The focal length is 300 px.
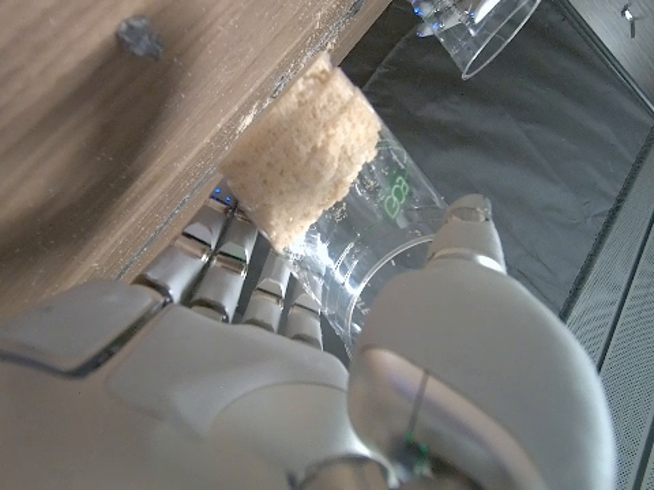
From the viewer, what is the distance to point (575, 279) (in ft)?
2.917

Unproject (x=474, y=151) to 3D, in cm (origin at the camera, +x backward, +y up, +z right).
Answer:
(-80.6, 21.3, 36.1)

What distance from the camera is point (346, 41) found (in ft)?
1.805

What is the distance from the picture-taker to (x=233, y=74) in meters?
0.196

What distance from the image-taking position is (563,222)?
889 mm

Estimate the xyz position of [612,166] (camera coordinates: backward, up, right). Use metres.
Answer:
(-0.969, 0.205, 0.806)

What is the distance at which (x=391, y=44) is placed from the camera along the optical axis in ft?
2.460

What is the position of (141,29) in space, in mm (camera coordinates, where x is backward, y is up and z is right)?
(-97, 67, -62)

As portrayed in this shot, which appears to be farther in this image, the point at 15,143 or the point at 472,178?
the point at 472,178

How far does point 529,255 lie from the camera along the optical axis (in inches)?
33.08

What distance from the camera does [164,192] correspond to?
22.5cm

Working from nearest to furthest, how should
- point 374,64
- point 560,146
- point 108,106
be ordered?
1. point 108,106
2. point 374,64
3. point 560,146

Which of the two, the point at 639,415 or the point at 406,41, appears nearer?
the point at 406,41

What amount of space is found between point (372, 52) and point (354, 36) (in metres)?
0.143

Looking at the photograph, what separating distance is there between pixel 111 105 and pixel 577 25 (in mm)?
1278

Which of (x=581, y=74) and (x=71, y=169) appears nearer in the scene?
(x=71, y=169)

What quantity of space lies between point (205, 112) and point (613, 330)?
1.745m

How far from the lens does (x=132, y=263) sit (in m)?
0.277

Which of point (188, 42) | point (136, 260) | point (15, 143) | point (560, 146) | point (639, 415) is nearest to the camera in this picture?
point (15, 143)

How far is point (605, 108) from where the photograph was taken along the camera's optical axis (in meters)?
0.978

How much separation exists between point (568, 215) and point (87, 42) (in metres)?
1.083

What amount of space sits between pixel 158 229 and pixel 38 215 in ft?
0.572

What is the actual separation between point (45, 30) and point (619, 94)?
1.355 meters
